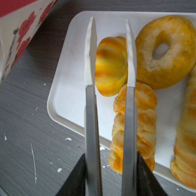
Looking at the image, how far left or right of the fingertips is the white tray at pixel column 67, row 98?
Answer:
My estimate is 8.9 cm to the left.
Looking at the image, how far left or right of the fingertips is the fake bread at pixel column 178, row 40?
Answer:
My estimate is 8.8 cm to the right.
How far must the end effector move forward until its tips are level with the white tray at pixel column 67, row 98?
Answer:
About 15.5 cm, forward only.
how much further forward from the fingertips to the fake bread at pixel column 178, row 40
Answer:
Roughly 10.0 cm ahead of the tips.
